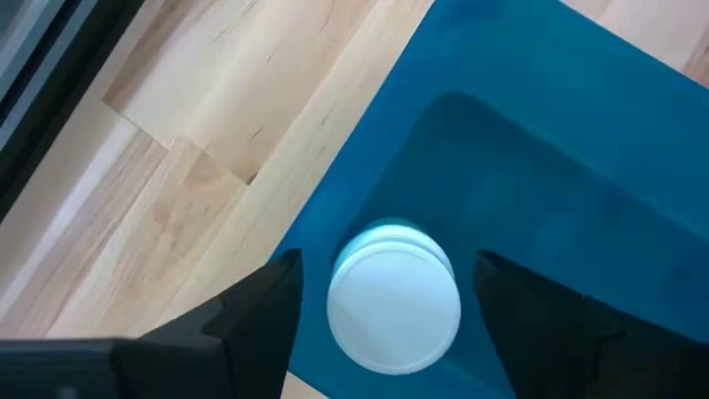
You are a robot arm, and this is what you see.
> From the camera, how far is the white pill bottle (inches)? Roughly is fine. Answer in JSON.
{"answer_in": 4}
